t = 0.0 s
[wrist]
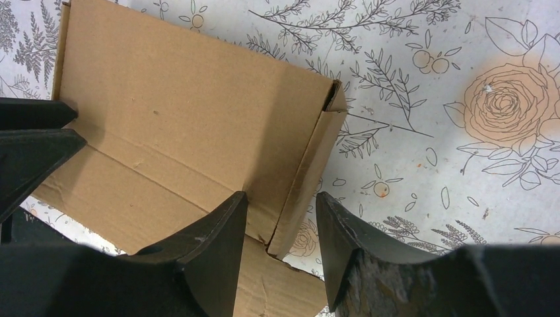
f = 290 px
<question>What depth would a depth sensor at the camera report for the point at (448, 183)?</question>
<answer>Approx. 16.0 centimetres.</answer>
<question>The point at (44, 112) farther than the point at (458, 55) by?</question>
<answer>Approx. 2.5 centimetres.</answer>
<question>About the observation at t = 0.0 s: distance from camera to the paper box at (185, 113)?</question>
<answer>Approx. 15.7 centimetres.</answer>
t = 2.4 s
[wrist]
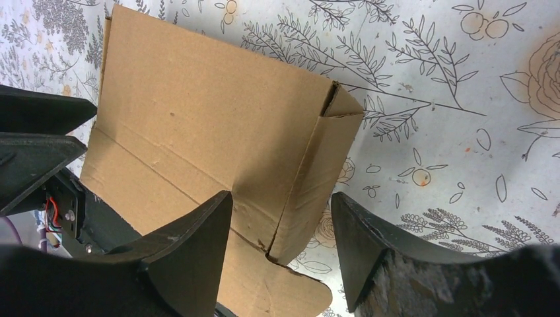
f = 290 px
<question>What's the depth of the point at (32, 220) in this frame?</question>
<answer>Approx. 46.3 centimetres.</answer>
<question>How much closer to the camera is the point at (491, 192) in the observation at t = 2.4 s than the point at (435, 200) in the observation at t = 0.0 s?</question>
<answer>2.7 centimetres.</answer>
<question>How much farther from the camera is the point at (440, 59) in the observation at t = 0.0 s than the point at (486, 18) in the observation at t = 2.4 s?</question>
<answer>2.4 centimetres.</answer>
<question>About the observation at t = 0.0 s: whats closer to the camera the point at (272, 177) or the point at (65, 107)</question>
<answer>The point at (272, 177).</answer>
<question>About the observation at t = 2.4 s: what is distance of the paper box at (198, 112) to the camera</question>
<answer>Approx. 16.0 centimetres.</answer>
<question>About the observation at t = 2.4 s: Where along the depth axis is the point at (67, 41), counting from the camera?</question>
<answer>Approx. 33.1 centimetres.</answer>
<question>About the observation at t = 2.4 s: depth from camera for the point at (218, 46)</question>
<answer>Approx. 14.9 centimetres.</answer>
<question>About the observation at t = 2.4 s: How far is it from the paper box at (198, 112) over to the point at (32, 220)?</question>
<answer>Approx. 48.8 centimetres.</answer>
